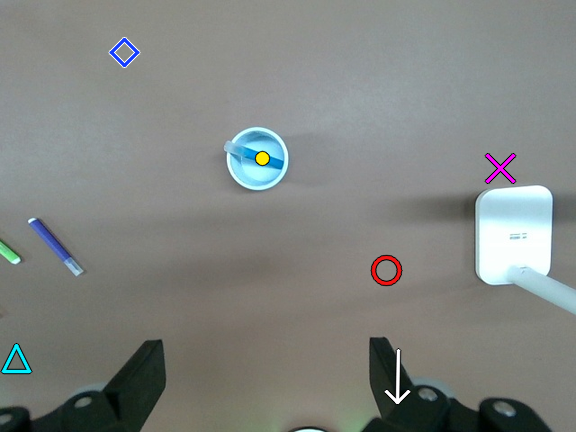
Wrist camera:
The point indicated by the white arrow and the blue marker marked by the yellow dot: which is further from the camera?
blue marker marked by the yellow dot
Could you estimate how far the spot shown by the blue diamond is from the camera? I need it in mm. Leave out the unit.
580
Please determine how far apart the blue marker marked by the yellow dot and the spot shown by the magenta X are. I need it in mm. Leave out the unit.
398
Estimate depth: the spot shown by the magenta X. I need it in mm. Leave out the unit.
581
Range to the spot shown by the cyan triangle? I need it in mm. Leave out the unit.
697
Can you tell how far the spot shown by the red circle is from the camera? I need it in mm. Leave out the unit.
623
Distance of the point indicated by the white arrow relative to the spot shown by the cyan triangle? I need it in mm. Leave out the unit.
862
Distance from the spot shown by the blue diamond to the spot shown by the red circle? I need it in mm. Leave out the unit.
586
